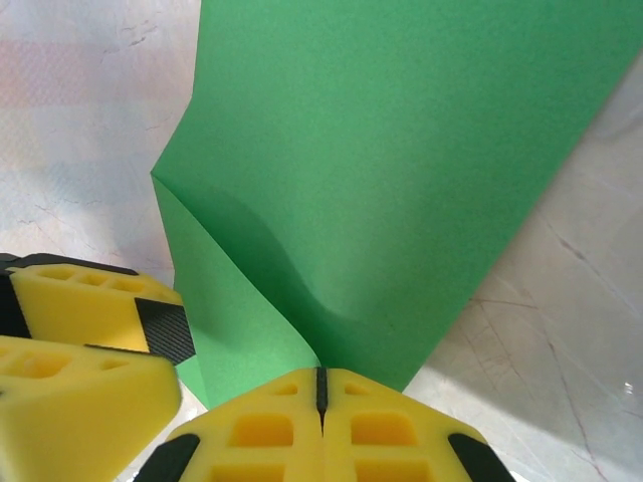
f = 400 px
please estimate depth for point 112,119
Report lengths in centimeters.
15.3

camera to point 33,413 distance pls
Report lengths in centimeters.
7.5

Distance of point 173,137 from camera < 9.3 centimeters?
no

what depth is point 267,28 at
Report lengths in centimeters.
9.6

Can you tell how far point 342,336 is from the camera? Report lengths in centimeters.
10.8

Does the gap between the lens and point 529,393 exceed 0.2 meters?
no

